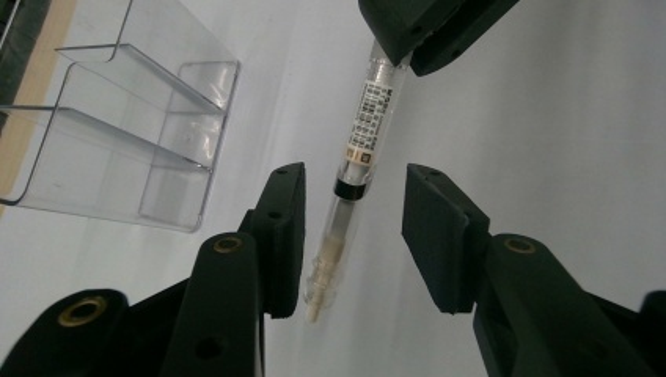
### If you measured straight from point (21, 241) to point (404, 297) with a ruler, what would you get?
~315 millimeters.

### Find which of point (404, 297) and point (462, 244) lies farther from the camera.
Point (404, 297).

### Please compare point (21, 241) and point (134, 62) and say which is nearer to the camera.
Point (134, 62).

### Need the farther of point (443, 228) and point (314, 186) from the camera.
Point (314, 186).

### For the log: distance between point (462, 244) and point (134, 62)?
~173 millimeters.

### Is distance camera to point (627, 165) smaller than 350 millimeters?
Yes.

